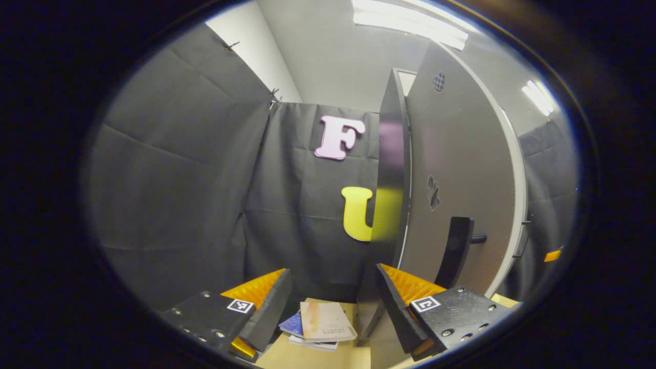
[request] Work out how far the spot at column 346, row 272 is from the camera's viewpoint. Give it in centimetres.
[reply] 76.6 centimetres
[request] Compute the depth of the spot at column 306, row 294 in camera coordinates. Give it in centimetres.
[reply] 73.5 centimetres
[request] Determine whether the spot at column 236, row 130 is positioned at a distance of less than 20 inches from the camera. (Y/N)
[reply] N
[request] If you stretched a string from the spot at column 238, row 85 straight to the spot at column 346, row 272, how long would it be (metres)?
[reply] 1.265 metres
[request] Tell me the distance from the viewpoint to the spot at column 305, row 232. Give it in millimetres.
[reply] 808 millimetres
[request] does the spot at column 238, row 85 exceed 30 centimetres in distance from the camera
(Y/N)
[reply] Y
